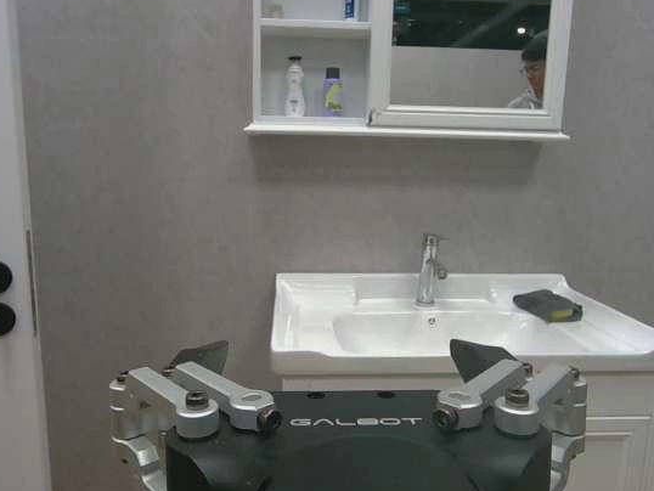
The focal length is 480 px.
### Judging from the image, how far is the towel at pixel (548, 304) from point (474, 152)?
40.3 centimetres

### Using depth, how far is point (409, 28) from point (601, 30)?
48.8 centimetres

### What's the distance to the towel at pixel (548, 304) from the camera position?
112.1 centimetres

### How far away from the viewer does point (474, 152) sit?
119.3 centimetres

### From the camera, how far is point (409, 28)?
108.7 centimetres

### distance camera point (558, 78)
109.3 centimetres

